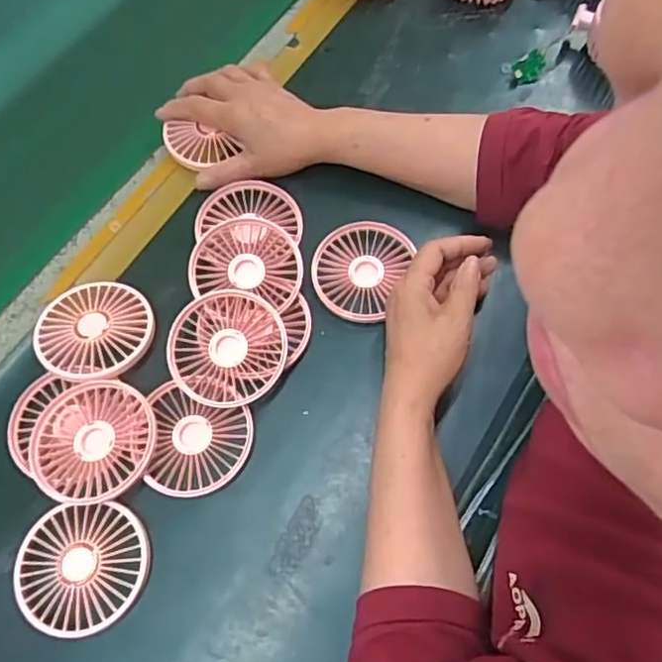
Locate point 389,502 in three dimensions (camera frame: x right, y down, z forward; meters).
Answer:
(0.038, 0.110, 0.388)

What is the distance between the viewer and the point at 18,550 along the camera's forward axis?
0.429m

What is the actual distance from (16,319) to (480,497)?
0.393 meters

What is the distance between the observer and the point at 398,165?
19.96 inches

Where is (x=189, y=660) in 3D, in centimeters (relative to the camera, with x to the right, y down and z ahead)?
(-9.4, 22.0, 41.1)

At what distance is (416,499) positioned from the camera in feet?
1.269

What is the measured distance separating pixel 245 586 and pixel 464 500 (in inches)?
6.54

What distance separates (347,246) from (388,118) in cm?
11.3

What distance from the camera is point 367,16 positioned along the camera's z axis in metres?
0.621

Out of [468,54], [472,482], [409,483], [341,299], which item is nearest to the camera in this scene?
[409,483]

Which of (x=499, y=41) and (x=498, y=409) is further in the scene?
(x=499, y=41)

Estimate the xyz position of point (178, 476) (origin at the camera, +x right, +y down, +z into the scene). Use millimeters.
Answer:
(-111, 106, 449)

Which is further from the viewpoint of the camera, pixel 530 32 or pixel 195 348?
pixel 530 32

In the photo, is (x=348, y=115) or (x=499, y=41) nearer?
(x=348, y=115)

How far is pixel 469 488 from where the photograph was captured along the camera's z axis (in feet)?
1.461

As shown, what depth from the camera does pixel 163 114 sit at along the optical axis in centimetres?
55.0

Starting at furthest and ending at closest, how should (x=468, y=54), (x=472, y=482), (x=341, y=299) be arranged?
(x=468, y=54) > (x=341, y=299) > (x=472, y=482)

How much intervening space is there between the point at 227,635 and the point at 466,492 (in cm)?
19.3

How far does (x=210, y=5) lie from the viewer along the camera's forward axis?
2.313 ft

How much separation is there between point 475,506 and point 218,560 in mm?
187

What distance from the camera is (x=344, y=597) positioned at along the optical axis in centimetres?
41.8

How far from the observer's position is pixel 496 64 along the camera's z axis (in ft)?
1.952

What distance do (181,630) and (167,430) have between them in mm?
138
